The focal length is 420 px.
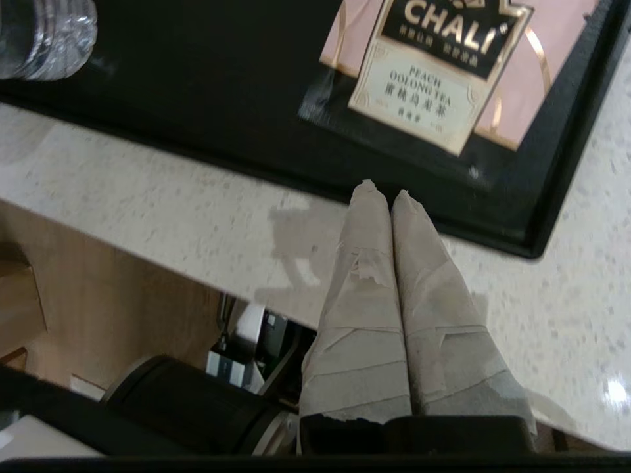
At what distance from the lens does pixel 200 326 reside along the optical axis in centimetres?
144.3

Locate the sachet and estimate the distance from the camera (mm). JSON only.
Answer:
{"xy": [436, 73], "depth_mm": 161}

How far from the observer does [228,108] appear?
208 millimetres

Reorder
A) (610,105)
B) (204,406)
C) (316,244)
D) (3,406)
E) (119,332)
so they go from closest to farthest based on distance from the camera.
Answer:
1. (610,105)
2. (316,244)
3. (3,406)
4. (204,406)
5. (119,332)

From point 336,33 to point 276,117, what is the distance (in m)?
0.047

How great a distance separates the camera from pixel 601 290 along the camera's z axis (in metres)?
0.169

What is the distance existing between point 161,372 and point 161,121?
31.6 centimetres

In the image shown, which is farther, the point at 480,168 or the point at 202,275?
the point at 202,275

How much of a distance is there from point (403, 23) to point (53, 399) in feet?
1.329

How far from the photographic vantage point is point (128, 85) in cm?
22.6

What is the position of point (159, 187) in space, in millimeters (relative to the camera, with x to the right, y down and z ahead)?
(-87, -27, 245)

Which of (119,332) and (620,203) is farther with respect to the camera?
(119,332)

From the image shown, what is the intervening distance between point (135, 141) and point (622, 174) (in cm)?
22.1

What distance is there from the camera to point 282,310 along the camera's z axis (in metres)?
0.238

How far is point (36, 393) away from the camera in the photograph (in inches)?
15.09

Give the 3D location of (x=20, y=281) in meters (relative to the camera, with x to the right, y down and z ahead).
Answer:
(-1.108, 0.170, 1.692)

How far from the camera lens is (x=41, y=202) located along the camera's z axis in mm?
286

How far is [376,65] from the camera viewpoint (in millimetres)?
169
